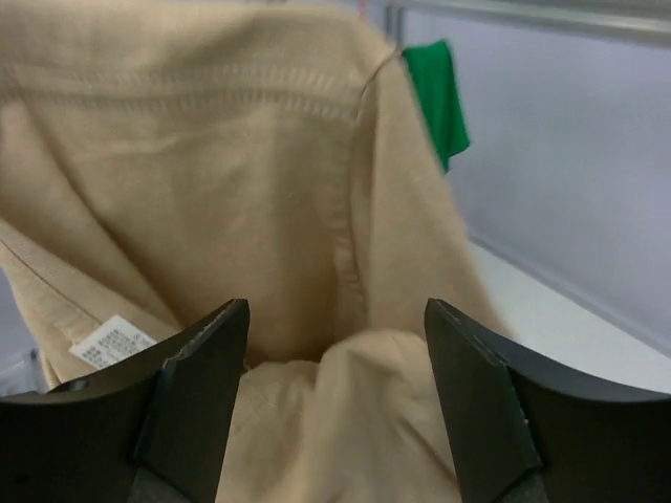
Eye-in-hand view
Tell me the distance from the viewpoint to the spot at pixel x=220, y=372. Answer in mm.
Answer:
118 mm
Farther one, the spot at pixel x=445, y=357 or the spot at pixel x=536, y=377?
Answer:
the spot at pixel x=445, y=357
Range to the spot at pixel x=575, y=19? Answer in mm.
Answer:
544 mm
Where along the depth axis is the spot at pixel x=543, y=445, counting from the camera? Answer in mm.
Answer:
66 mm
How far away does the spot at pixel x=187, y=419 sit from the point where this was shot? Answer in mm.
Answer:
93 mm
Estimate the camera's range to the spot at pixel x=221, y=336. Answer in mm.
Answer:
119 mm
Find the distance between the spot at pixel x=536, y=377 and the spot at pixel x=221, y=336. Answer in mm.
Answer:
83 mm
how far the spot at pixel x=445, y=357 from the spot at pixel x=187, y=419
Answer in mm.
Answer:
75 mm
